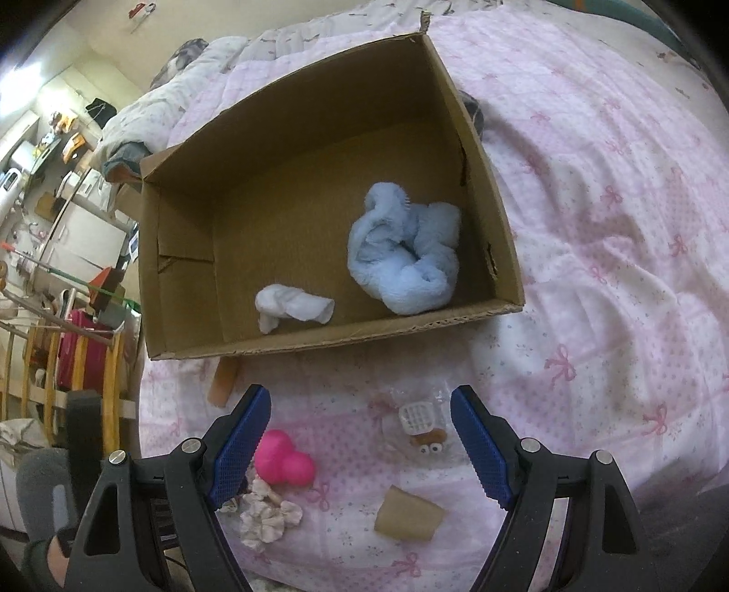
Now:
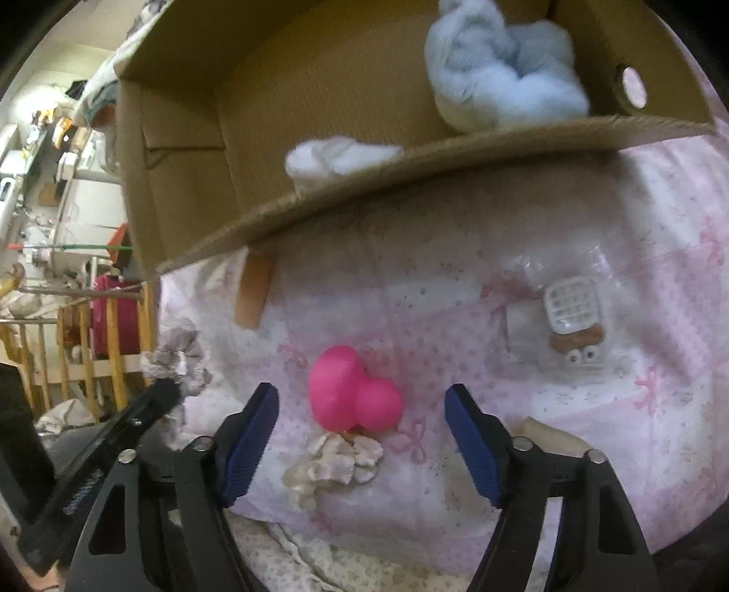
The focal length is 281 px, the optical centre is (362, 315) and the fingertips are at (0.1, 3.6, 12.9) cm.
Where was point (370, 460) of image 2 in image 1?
[293, 507]
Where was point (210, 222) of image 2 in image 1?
[198, 327]
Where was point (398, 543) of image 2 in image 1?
[311, 571]
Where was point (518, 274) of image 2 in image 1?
[389, 396]
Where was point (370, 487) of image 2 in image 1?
[291, 526]
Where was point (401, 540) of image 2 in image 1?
[313, 568]
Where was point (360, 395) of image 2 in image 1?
[286, 461]
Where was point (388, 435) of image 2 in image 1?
[305, 491]
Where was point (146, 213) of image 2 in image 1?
[154, 309]
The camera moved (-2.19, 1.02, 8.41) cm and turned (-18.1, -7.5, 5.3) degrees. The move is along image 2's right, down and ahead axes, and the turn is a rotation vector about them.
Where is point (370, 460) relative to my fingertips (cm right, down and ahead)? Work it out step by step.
Match in image 1: (293, 507)
Lens distortion: too large to triangulate
Depth by eye ≈ 13.4 cm
Right of the camera ≈ 0.4 cm
Down from the camera ≈ 7.6 cm
Offset = (right, down, depth) − fingertips = (0.4, 7.6, 13.4) − (0.1, 3.6, 12.9) = (0.3, 4.0, 0.5) cm
Between the fingers? no
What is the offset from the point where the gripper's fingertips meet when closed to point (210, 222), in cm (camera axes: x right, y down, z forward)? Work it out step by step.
Match in image 1: (198, 327)
Lens distortion: too large to triangulate
Depth by eye ≈ 18.3 cm
Right of the camera ≈ -11.6 cm
Down from the camera ≈ -7.1 cm
Offset = (right, down, depth) − fingertips = (-11.6, -7.1, 18.3) − (0.1, 3.6, 12.9) = (-11.7, -10.7, 5.4) cm
Between the fingers? no
